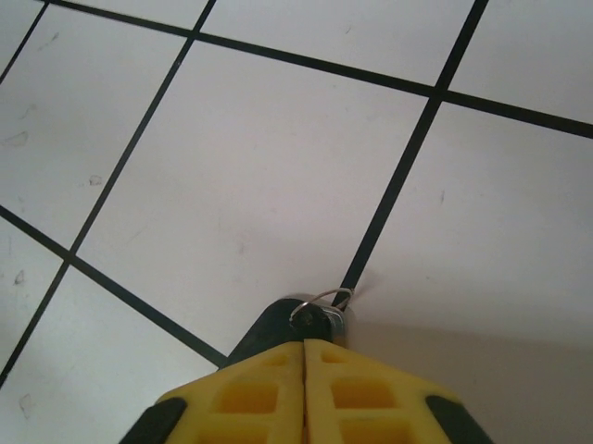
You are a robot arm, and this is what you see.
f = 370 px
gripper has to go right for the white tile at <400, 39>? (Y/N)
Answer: Y
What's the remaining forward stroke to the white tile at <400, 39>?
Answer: About 0.064 metres
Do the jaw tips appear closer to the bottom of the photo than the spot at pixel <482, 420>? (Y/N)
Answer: N
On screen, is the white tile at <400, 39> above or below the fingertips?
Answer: Above
